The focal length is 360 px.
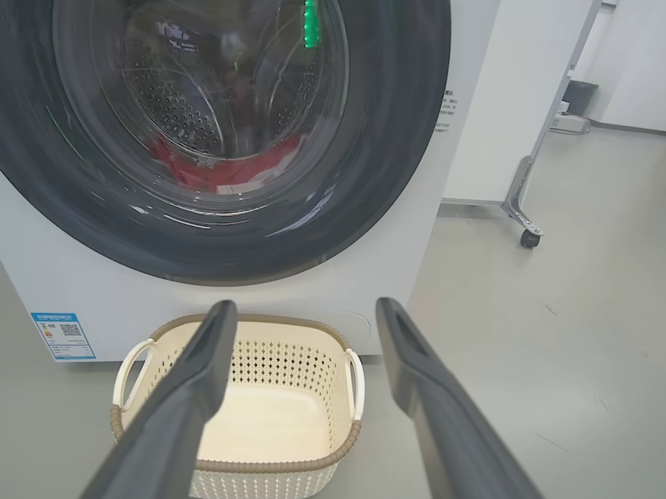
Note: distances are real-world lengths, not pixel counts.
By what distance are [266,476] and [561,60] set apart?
47.24 inches

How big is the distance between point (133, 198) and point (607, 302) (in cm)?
113.0

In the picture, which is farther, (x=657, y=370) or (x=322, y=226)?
(x=657, y=370)

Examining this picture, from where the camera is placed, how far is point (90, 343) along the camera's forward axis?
1.743 ft

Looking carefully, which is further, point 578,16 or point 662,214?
point 662,214

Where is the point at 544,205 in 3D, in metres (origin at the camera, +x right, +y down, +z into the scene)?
(0.847, -0.174, 1.507)

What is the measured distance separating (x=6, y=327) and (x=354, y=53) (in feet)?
2.548

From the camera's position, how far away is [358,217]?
43.3 centimetres

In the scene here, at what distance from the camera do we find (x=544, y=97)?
1.068m

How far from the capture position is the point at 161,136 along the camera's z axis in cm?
45.0

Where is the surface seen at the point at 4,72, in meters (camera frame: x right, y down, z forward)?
(-0.320, -0.176, 0.319)

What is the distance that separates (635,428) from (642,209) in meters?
1.371

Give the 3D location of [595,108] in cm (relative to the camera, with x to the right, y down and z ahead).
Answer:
(205.1, -110.6, 296.4)

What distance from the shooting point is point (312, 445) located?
0.512m

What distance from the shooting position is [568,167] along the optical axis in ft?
6.653

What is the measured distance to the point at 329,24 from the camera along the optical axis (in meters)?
0.376

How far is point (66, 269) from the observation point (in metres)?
0.455

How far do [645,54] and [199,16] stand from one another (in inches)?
137.40

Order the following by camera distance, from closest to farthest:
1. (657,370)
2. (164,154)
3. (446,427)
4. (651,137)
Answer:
(446,427) → (164,154) → (657,370) → (651,137)

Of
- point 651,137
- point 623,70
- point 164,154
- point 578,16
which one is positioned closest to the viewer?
point 164,154

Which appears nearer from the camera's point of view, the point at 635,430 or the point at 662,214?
the point at 635,430

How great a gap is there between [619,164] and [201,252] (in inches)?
105.30

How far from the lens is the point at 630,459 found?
0.580 m
